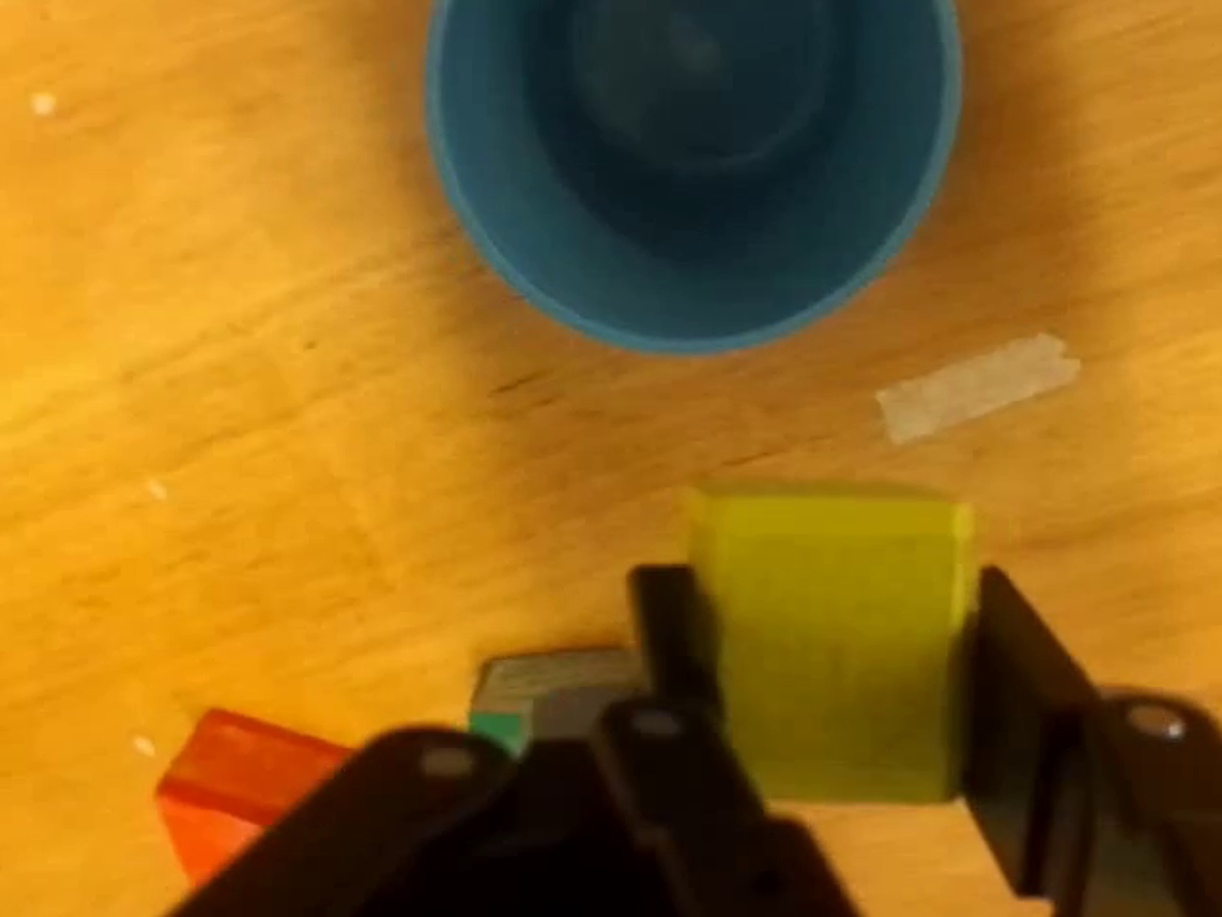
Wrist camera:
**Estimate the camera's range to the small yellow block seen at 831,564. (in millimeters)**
150 mm

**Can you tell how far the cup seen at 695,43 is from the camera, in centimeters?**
26.9 cm

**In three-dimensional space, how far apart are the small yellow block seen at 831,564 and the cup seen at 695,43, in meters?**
0.155 m

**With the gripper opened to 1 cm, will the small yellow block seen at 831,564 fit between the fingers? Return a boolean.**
False

